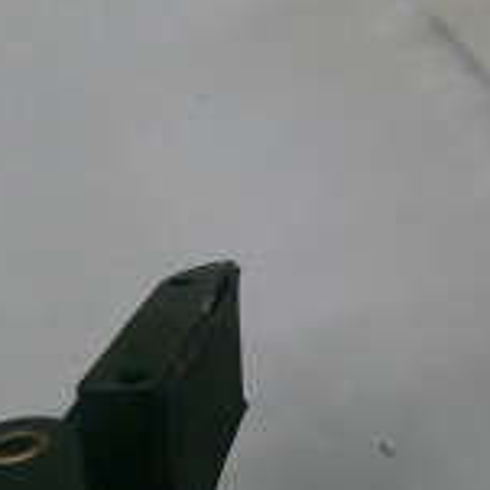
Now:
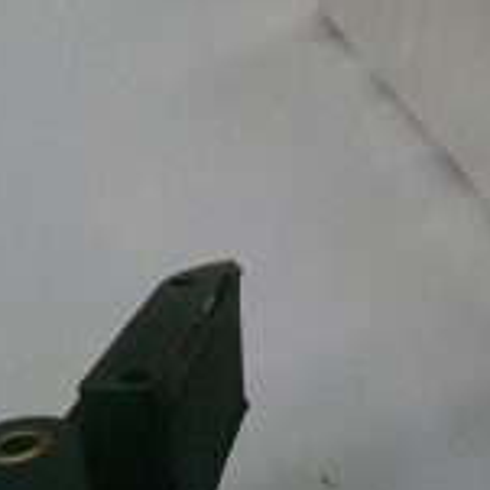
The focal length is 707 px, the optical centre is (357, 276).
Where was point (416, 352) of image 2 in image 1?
[480, 314]
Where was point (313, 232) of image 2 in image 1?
[367, 182]
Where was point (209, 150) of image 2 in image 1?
[255, 93]
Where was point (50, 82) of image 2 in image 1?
[85, 17]
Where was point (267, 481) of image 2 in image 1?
[320, 448]
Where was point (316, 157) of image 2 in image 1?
[369, 103]
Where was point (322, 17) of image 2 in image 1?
out of view
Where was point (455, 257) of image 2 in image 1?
out of view
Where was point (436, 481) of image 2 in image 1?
out of view
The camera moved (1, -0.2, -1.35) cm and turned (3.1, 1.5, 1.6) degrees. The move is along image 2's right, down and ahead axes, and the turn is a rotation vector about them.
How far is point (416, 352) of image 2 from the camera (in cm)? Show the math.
Same point in image 1: (480, 314)
Lens distortion: small
Without the rotation = (480, 314) rotated by (-3.1, -1.5, -1.6) degrees = (463, 349)
Shift in x = 463 - 416 = 47 px
Pixels from centre = 463 - 357 = 106 px
Depth = (focal length * move right - pixels from centre * move ahead) / shift = (707 * 1 - 106 * (-1.35)) / 47 = (707 - (-143.1)) / 47 = 850.1 / 47 = 18.1 cm
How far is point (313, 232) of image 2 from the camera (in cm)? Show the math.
Same point in image 1: (367, 182)
Lens distortion: small
Without the rotation = (367, 182) rotated by (-3.1, -1.5, -1.6) degrees = (346, 221)
Shift in x = 346 - 313 = 33 px
Pixels from centre = 346 - 357 = -11 px
Depth = (focal length * move right - pixels from centre * move ahead) / shift = (707 * 1 - (-11) * (-1.35)) / 33 = (707 - 14.85) / 33 = 692.15 / 33 = 21.0 cm
